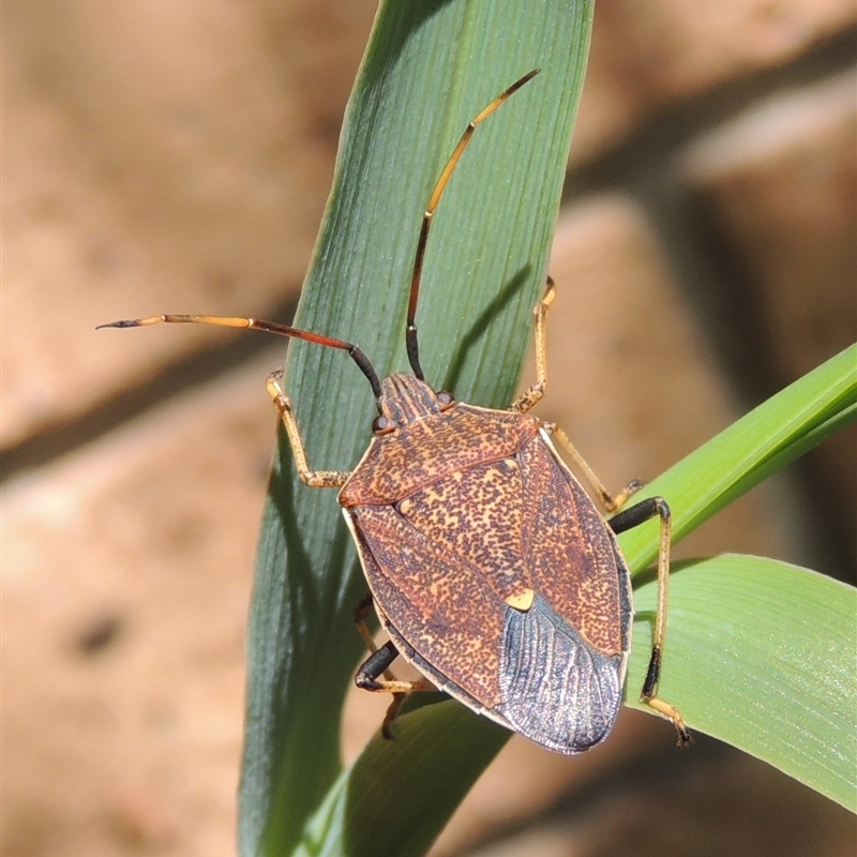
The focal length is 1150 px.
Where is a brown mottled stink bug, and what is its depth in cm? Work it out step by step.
Location: (483, 541)
Opposite edges: (349, 343), (590, 745)
Span in pixels = sqrt((590 - 349)^2 + (745 - 343)^2) = 469 px
Physical span ≈ 1.7 cm
Distance = focal length * physical span / span in pixels = 1150 * 1.7 / 469 = 4.2 cm
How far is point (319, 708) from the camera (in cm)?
4.4
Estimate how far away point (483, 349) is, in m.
0.041
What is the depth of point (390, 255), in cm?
3.9
